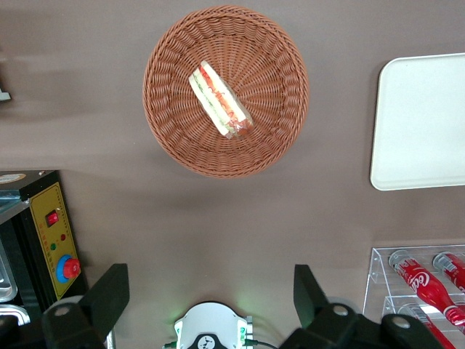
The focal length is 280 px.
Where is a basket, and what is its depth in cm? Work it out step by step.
Pixel: (248, 49)
Endpoints: (166, 32), (285, 151)
Size in pixels = √((285 − 166)² + (151 − 32)²) = 168 px
Actual size ≈ 28.7 cm
Distance = focal length × actual size ÷ size in pixels = 280 × 28.7 ÷ 168 = 47.8 cm
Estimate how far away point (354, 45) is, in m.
0.52
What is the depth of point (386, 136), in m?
0.57
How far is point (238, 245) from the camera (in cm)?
66.1
